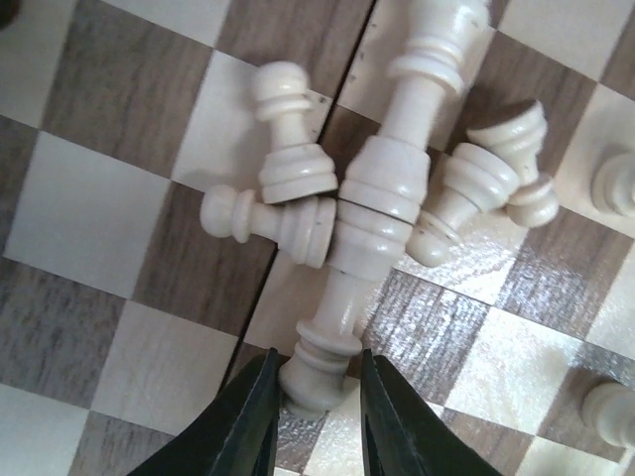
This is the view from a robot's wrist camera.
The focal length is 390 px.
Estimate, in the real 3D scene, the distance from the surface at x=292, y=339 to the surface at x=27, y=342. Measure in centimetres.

6.3cm

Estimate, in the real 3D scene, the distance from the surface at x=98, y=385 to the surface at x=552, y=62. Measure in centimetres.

13.6cm

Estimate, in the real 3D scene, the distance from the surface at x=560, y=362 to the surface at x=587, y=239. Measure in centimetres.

3.5cm

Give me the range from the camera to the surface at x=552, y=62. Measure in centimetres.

9.3cm

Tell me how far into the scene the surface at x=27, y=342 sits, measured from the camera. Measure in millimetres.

92mm

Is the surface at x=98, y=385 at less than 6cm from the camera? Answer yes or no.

no

